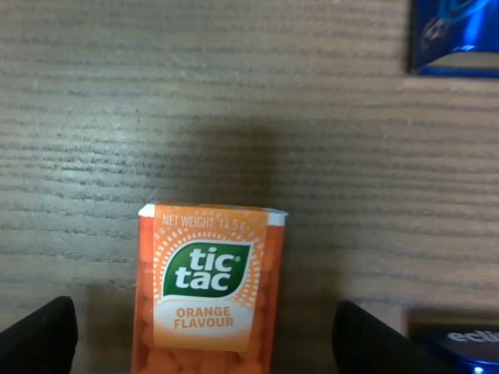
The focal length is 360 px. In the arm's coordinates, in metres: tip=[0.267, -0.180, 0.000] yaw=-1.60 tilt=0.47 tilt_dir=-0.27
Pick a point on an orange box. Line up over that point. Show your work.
Orange box: at (210, 311)
Going straight down, the gripper lands at: (198, 323)
Offset right in the picture ~ 0.002 m
Offset up in the picture ~ 0.010 m
Picture right, in the arm's axes = (cos(yaw), sin(yaw)) = (cos(-1.60), sin(-1.60)) = (-0.029, -1.000)
Picture up, in the arm's axes = (-sin(yaw), cos(yaw)) = (1.000, -0.029)
Move = offset right * picture right + offset up * picture up = 0.002 * (-0.029, -1.000) + 0.010 * (1.000, -0.029) = (0.010, -0.002) m
Goal = tip + move = (0.267, -0.180) + (0.010, -0.002) = (0.277, -0.182) m
Length of the move = sqrt(0.010**2 + (-0.002)**2) = 0.010 m
Lined up before moving (within 0.02 m)? 0.010 < 0.02, so yes
